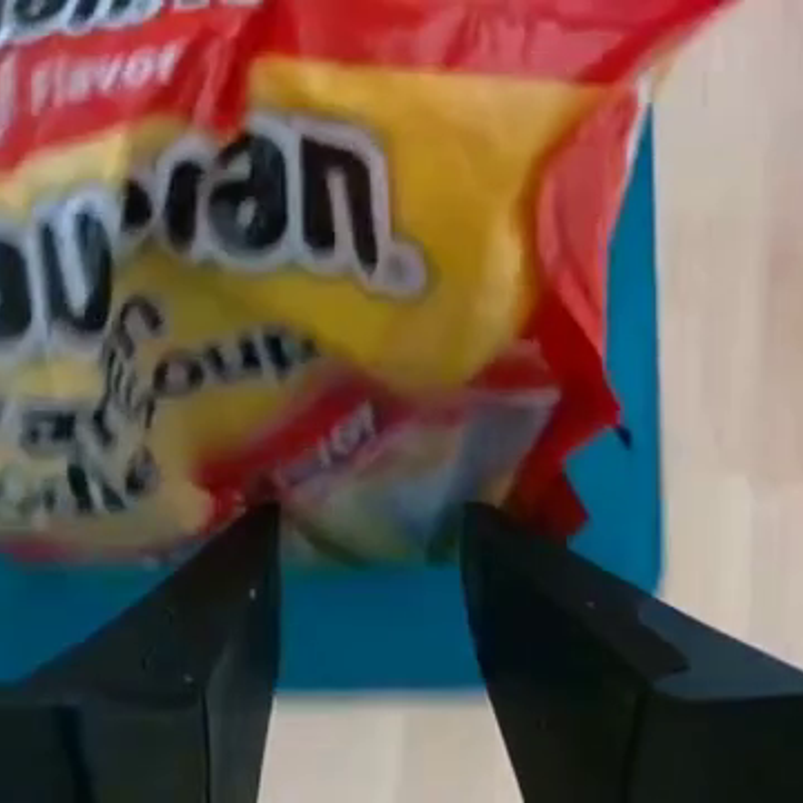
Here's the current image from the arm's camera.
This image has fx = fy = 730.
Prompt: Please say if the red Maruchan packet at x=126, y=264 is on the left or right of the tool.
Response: left

